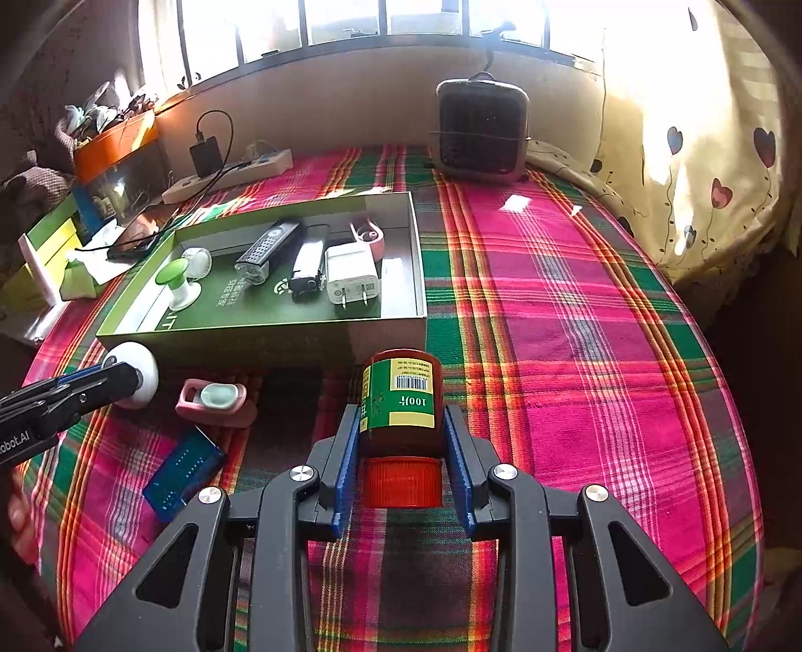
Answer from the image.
If you cut the picture in two and binned the half with the blue USB module, which half, right or left, did you bin?
Answer: Left
If image x increased to the left instead, would the x of the blue USB module minus the x of the white charger be positive or negative?
Answer: Positive
Which side edge, right or left, would the green box at column 243, row 327 leave the frame through if it took the shortest horizontal path out?
Answer: Left
If the blue USB module is ranked as more distant from the camera than the white charger, is that ranking wrong or correct?
Answer: Wrong
Would a line sliding down from the top of the photo reach the white charger before the blue USB module?
Answer: Yes
Assuming grippers parked at each side edge of the image and the closer one picks things up, will the left gripper pick up the green box at column 243, row 327?
Answer: Yes
